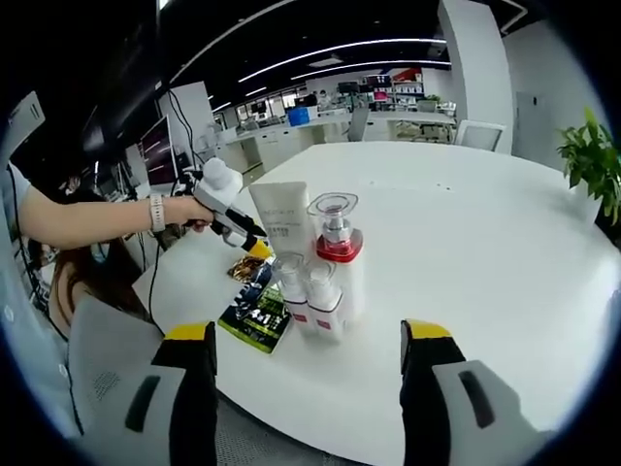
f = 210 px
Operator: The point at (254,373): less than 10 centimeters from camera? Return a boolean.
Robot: false
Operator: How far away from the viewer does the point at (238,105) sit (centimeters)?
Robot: roughly 475.9 centimeters
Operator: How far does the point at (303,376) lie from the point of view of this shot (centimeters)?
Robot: roughly 19.3 centimeters
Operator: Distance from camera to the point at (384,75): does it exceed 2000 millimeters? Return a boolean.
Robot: true
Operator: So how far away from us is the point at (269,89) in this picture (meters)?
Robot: roughly 4.645 meters
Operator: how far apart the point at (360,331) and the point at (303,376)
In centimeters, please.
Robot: roughly 8.9 centimeters
